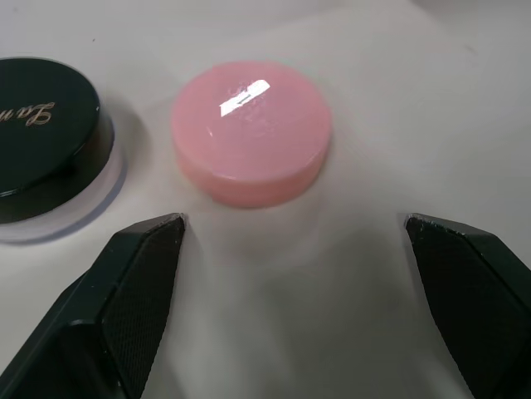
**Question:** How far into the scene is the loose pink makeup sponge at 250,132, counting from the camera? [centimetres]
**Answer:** 10.2 cm.

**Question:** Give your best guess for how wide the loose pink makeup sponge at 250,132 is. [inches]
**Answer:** 1.9 in.

